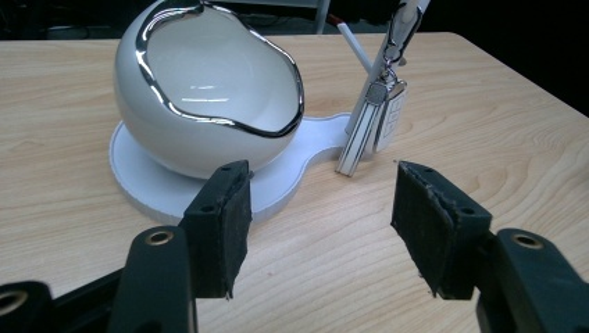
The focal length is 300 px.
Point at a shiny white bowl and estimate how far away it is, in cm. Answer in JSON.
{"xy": [209, 83], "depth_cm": 26.2}
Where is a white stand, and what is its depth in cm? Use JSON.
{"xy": [160, 190], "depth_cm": 22.6}
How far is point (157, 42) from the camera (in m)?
0.21
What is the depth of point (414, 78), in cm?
46.3
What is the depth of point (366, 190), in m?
0.28
